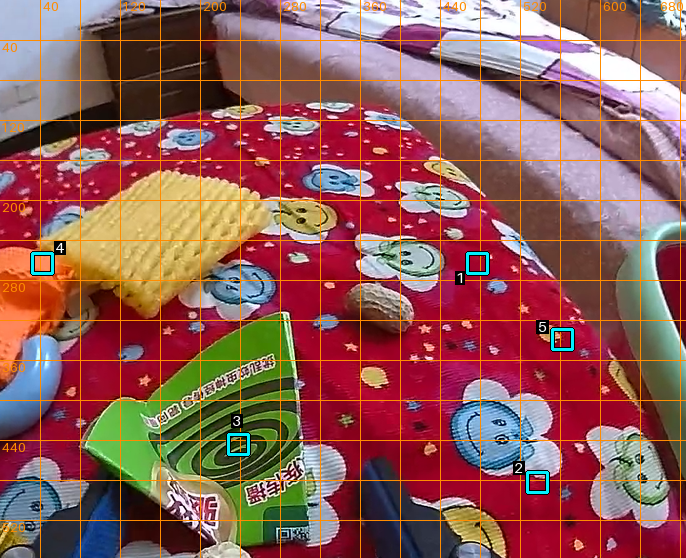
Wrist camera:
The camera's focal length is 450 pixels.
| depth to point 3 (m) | 0.114 |
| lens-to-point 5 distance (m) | 0.159 |
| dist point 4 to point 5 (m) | 0.200 |
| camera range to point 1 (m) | 0.192 |
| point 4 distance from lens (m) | 0.139 |
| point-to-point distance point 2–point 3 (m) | 0.090 |
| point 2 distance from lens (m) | 0.116 |
